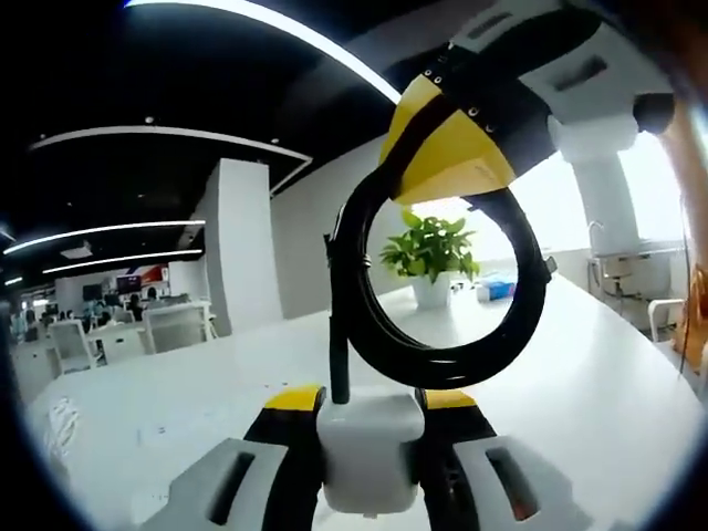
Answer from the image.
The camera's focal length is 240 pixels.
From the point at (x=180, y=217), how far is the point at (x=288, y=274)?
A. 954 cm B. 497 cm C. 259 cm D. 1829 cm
C. 259 cm

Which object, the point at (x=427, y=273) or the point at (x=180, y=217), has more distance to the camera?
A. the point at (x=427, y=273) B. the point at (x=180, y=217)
B. the point at (x=180, y=217)

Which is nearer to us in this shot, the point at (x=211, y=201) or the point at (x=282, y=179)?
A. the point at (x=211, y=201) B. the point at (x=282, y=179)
A. the point at (x=211, y=201)

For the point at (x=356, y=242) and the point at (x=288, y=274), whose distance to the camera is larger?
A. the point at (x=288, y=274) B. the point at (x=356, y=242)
A. the point at (x=288, y=274)

